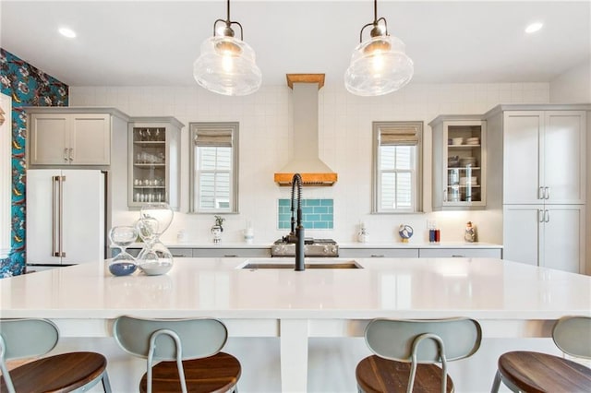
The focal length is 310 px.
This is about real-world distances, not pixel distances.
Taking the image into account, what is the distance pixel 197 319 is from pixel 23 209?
3497 millimetres

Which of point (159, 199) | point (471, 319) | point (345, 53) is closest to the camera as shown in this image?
point (471, 319)

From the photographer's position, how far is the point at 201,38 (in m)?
2.94

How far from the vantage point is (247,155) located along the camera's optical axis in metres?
4.05

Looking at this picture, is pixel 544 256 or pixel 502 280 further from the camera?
pixel 544 256

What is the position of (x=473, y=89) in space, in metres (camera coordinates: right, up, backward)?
(2.27, 1.36, -3.97)

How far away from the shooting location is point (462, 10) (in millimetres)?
2498

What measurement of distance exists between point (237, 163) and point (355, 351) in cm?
297

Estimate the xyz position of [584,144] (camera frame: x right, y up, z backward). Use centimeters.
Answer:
(305, 55, -329)

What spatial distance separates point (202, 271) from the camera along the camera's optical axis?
173 cm

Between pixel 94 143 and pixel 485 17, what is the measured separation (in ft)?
13.1

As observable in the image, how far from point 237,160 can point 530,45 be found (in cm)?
336

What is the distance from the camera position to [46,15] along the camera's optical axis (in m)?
2.58

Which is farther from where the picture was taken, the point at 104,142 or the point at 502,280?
the point at 104,142

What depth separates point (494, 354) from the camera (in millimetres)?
1530

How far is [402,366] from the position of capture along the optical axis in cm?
129

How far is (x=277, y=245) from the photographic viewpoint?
3463mm

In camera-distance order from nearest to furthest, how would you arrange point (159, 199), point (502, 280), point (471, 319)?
point (471, 319)
point (502, 280)
point (159, 199)

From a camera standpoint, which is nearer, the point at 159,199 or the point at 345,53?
the point at 345,53

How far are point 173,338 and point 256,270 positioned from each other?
753mm

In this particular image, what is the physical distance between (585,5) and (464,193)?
1.97 m

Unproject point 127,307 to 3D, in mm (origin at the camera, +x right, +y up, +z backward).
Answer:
(-591, -393, -1098)

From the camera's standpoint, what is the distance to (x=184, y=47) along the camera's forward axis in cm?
309
